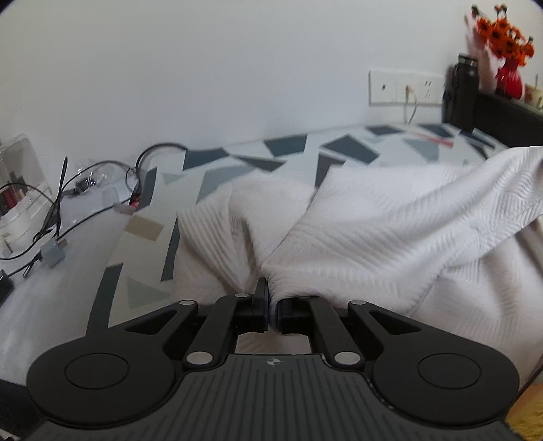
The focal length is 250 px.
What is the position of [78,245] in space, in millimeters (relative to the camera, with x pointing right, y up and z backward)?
(-296, -32, -302)

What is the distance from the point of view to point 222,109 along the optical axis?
1.734 feet

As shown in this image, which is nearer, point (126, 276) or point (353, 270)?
point (353, 270)

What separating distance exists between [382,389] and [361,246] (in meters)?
0.109

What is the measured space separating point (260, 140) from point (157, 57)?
1.045 ft

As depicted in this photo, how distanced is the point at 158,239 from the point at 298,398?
1.091 feet

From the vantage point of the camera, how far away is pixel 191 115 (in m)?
0.519

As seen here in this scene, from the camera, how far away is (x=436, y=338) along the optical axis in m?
0.060

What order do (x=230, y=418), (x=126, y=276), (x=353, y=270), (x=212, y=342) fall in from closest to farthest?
(x=230, y=418) < (x=212, y=342) < (x=353, y=270) < (x=126, y=276)

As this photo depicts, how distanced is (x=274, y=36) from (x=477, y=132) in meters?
0.698

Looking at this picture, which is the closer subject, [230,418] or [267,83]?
[230,418]

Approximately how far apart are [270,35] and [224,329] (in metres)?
0.585

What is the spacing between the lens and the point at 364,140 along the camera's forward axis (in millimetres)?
522

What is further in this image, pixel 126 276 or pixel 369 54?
pixel 369 54

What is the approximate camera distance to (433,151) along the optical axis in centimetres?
47.0

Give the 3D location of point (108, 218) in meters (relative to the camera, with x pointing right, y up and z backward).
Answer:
(-0.280, 0.009, -0.368)

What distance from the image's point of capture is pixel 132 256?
0.300 meters

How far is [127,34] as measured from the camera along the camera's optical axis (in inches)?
14.21

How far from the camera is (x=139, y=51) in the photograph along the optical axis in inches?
15.63

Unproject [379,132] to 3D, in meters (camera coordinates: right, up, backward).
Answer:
(0.269, 0.233, -0.569)

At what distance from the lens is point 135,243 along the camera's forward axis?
1.064 ft

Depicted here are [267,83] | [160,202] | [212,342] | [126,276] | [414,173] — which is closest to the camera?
[212,342]

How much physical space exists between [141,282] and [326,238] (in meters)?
0.226
